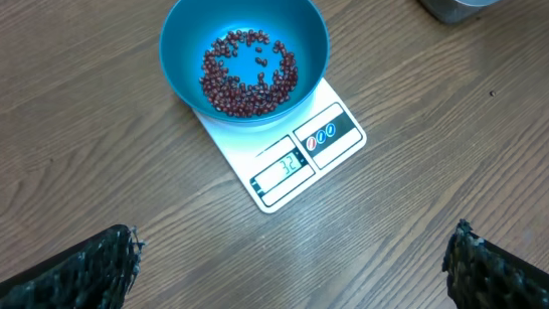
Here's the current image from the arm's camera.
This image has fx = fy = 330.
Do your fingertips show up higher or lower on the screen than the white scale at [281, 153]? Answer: Lower
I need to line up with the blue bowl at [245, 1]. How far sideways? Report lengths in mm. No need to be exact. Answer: 56mm left
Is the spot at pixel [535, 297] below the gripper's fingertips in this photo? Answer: Yes
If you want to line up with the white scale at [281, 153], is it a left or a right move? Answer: Left
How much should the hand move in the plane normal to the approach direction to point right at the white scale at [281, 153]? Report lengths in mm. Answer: 16mm left and 118mm down
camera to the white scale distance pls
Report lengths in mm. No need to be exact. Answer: 374mm
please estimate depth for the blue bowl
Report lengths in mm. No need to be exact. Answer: 370mm
